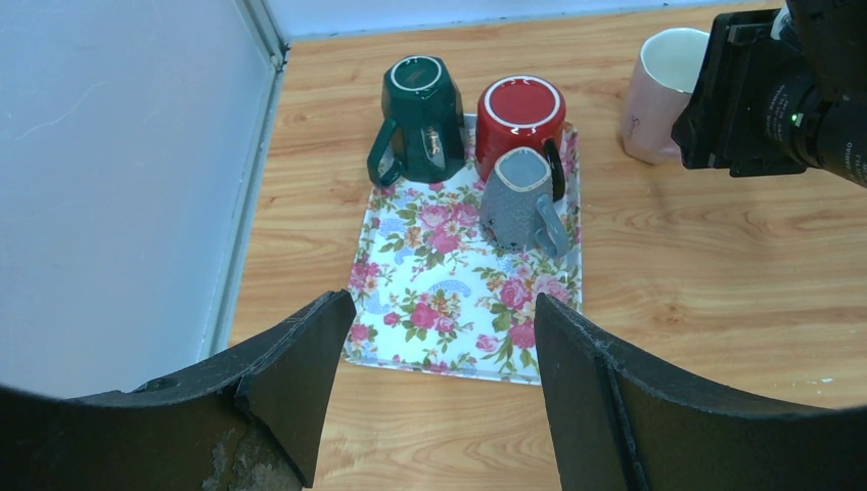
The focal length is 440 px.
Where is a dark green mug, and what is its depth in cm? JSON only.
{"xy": [422, 106], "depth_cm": 40.1}
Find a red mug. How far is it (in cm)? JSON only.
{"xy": [521, 104], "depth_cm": 40.9}
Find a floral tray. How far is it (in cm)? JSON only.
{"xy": [444, 292], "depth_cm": 42.0}
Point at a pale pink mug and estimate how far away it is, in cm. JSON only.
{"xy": [667, 71], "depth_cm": 42.0}
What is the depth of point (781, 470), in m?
0.047
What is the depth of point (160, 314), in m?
0.405
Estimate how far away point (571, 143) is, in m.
0.484
